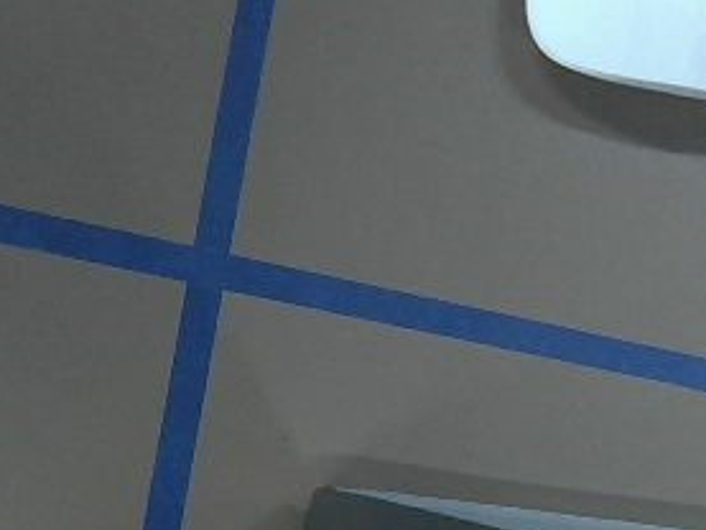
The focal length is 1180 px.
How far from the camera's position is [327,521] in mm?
301

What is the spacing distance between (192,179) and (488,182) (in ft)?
0.278

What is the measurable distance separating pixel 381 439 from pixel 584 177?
100 mm

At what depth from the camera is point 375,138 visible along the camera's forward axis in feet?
1.117

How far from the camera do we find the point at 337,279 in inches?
13.09

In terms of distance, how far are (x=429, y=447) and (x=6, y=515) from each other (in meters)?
0.116

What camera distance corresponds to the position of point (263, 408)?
0.323m

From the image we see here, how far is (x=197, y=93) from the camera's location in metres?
0.330

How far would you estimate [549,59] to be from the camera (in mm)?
356

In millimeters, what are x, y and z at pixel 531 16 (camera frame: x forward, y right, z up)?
(345, 51, 70)

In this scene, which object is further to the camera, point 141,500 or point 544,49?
point 544,49

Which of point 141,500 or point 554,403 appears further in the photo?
point 554,403

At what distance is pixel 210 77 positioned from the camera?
332 mm

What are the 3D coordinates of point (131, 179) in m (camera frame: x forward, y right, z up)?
(0.323, -0.059, 0.022)

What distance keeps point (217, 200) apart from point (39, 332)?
5.9 cm

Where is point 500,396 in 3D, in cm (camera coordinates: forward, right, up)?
(33.9, 4.3, -3.8)

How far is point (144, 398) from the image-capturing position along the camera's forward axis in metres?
0.316

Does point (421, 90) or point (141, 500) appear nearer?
point (141, 500)

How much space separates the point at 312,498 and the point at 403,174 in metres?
0.095

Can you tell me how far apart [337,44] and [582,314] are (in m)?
0.105

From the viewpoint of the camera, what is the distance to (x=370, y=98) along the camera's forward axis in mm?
342
